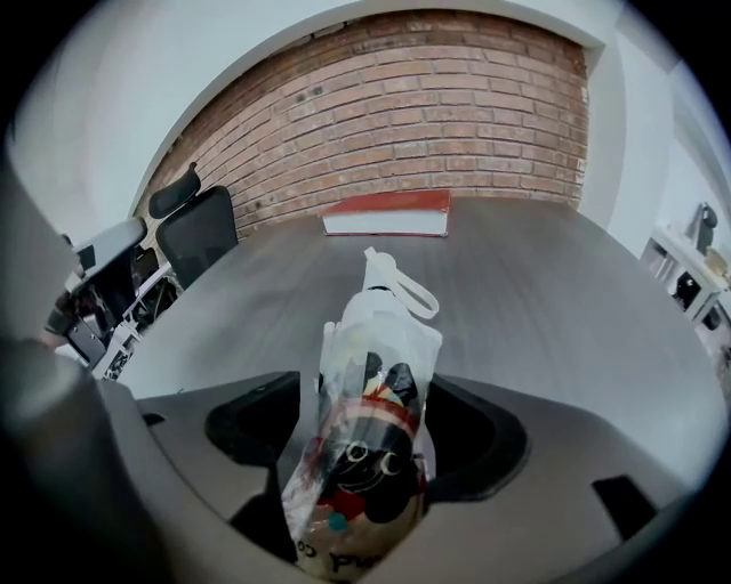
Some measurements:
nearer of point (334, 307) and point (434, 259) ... point (334, 307)
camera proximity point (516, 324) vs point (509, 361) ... point (509, 361)
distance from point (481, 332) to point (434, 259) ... 134 millimetres
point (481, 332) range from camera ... 151 millimetres
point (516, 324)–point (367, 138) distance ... 700 millimetres
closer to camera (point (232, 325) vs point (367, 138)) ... point (232, 325)
